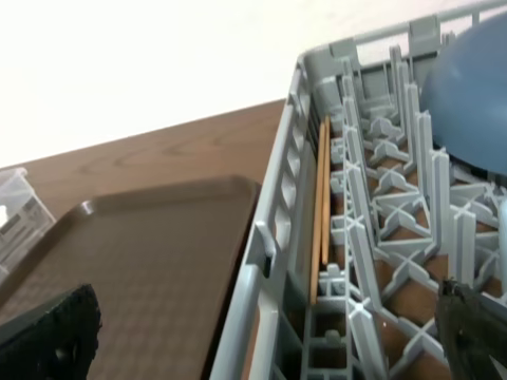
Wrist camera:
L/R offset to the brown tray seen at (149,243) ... Left 12.8 centimeters.
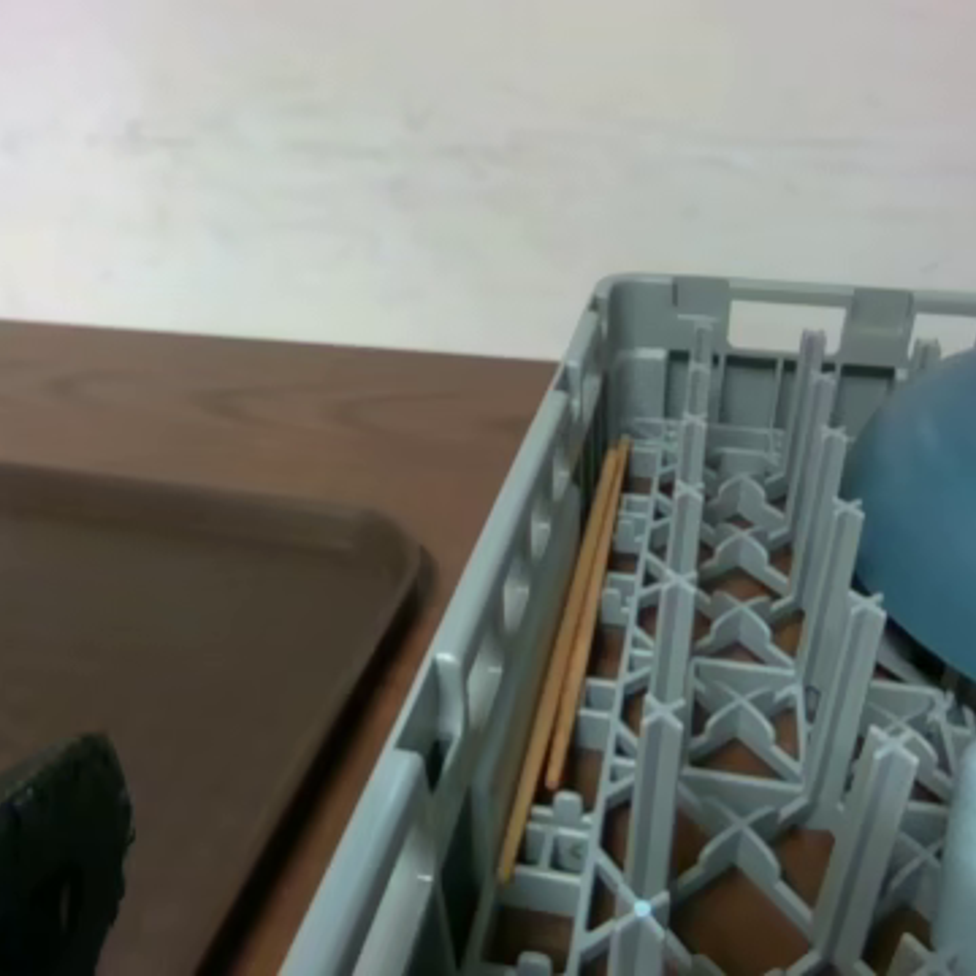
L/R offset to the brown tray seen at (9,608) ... Left 23.5 centimeters.
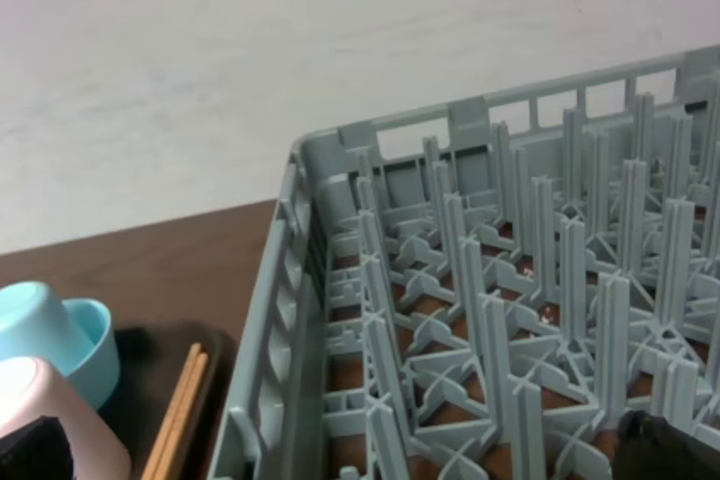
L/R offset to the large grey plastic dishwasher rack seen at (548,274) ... Right 14.3 centimeters.
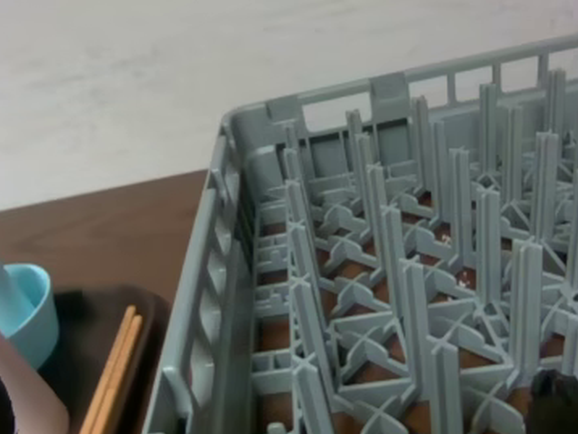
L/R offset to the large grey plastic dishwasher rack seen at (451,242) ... Right 13.9 centimeters.
